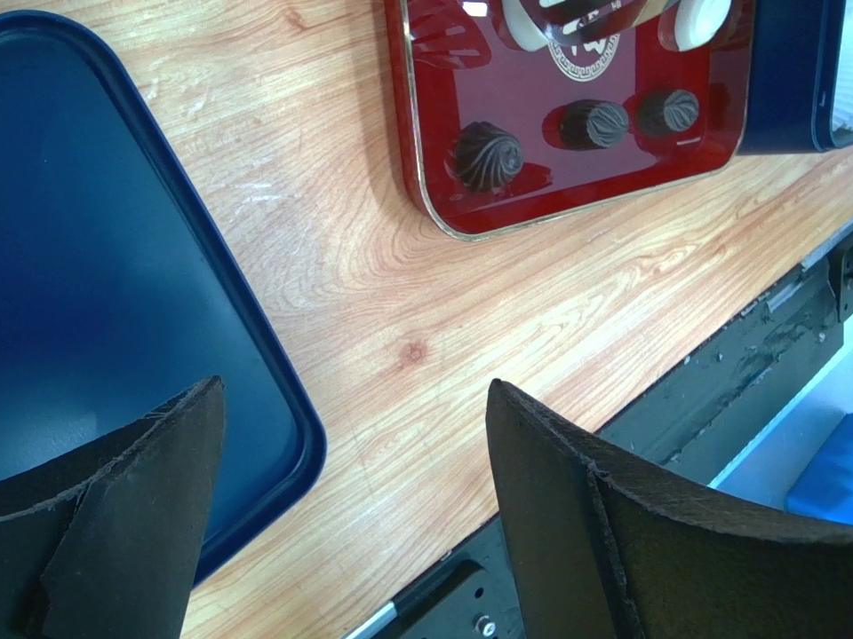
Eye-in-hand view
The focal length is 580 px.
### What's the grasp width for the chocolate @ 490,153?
Roughly 1.1 in

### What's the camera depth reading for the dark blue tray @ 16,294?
Roughly 6.8 in

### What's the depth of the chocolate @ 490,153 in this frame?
Roughly 9.6 in

